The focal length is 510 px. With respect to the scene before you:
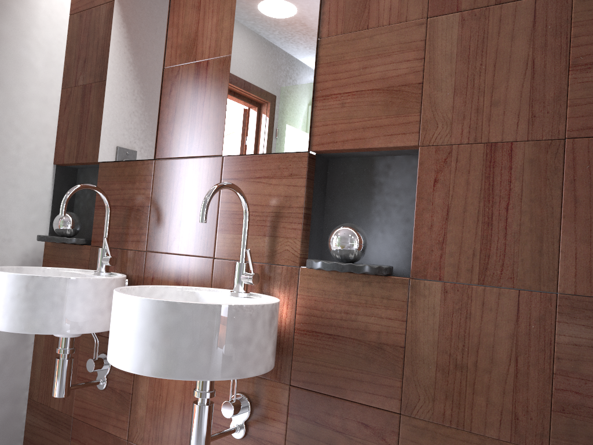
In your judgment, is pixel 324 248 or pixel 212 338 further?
pixel 324 248

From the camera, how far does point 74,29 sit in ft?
6.98

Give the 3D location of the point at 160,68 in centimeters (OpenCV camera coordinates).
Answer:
(-48, -54, 179)

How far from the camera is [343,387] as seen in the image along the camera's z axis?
1291 mm

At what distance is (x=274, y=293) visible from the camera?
1.44 meters

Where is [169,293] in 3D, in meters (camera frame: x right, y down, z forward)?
(-0.36, 0.20, 1.47)

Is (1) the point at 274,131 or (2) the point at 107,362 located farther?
(2) the point at 107,362

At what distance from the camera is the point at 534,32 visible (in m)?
1.11

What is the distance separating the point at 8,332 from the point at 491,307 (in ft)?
5.90

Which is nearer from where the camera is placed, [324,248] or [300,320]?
[300,320]

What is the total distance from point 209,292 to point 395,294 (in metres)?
0.54

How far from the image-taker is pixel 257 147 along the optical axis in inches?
59.6

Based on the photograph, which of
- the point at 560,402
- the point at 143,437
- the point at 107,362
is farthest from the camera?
the point at 107,362

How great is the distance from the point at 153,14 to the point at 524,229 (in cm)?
146

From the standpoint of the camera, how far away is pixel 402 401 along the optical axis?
120 centimetres

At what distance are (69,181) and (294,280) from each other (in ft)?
4.23

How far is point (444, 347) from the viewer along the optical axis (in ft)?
3.80

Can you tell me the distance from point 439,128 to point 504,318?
46cm

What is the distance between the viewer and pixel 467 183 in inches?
45.8

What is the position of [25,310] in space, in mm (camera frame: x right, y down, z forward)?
(-769, 251, 1458)

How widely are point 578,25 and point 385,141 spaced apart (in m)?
0.47

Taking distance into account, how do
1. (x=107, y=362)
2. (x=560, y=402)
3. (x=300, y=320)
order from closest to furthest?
(x=560, y=402) → (x=300, y=320) → (x=107, y=362)

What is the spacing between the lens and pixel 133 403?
172cm
